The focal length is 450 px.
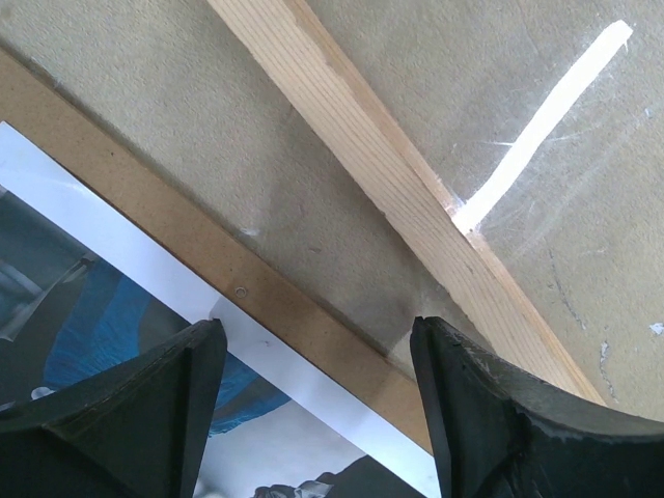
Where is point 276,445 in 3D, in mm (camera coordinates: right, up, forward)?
(-21, -75, 170)

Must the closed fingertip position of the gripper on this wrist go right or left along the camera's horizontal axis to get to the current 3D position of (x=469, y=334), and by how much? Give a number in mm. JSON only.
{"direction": "right", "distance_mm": 53}

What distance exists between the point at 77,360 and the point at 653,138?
0.21 m

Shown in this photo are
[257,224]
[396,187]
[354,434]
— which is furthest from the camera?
[354,434]

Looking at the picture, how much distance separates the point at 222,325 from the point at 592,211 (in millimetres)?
130

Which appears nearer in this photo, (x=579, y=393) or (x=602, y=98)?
(x=602, y=98)

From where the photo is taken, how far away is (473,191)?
0.14 metres

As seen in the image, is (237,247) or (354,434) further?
(354,434)

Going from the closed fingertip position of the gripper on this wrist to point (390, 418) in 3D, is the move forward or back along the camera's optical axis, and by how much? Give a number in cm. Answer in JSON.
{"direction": "forward", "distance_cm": 2.1}

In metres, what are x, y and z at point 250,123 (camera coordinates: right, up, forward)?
(-0.024, 0.037, 0.135)

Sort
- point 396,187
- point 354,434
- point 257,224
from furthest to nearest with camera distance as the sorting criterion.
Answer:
point 354,434 > point 257,224 > point 396,187

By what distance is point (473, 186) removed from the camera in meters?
0.14

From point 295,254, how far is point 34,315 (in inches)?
3.51

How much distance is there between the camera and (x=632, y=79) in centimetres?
13.5

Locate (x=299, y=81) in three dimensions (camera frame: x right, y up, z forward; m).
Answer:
(-0.008, 0.042, 0.113)

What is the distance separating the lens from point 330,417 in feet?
0.55

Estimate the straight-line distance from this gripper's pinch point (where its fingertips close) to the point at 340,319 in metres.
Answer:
0.01

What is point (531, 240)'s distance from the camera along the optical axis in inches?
5.93

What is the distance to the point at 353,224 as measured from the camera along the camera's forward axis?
14.6 cm

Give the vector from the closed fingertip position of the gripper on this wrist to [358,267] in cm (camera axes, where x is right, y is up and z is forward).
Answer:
(1.2, 2.0, 0.2)

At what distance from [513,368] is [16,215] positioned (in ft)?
0.49

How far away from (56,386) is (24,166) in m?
0.08

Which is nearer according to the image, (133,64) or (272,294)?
(133,64)

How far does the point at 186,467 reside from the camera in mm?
114

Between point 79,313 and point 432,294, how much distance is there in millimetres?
119

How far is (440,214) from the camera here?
0.429 feet

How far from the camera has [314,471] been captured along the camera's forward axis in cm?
17.5
